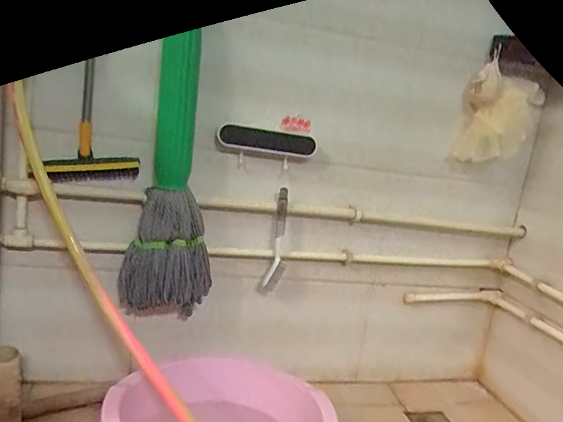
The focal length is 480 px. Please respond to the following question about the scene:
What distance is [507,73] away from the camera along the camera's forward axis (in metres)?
1.161

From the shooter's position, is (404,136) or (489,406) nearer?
(404,136)

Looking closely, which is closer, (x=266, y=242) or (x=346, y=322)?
(x=266, y=242)

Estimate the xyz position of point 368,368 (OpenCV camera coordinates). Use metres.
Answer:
(0.246, 0.444, 1.352)

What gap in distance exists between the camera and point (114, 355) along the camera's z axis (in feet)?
3.951

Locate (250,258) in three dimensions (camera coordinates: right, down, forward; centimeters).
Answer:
(-7.4, 11.4, 113.5)

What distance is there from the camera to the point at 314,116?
1.126m

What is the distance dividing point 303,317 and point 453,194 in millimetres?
505

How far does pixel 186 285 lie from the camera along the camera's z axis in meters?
1.033

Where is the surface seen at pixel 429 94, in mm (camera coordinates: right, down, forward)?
(379, -299, 1231)

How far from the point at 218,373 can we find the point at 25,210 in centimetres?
51.6

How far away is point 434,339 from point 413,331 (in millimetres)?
70

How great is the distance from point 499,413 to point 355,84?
0.960 metres

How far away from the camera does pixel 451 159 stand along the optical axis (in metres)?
1.219

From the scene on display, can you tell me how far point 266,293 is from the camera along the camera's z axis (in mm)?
1188

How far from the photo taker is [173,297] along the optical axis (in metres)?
1.006

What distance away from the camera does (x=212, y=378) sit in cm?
99.9

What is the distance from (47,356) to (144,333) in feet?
0.857

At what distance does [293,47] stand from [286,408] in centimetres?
80.7

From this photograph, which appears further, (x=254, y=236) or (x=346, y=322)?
(x=346, y=322)

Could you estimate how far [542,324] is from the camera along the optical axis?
3.972ft
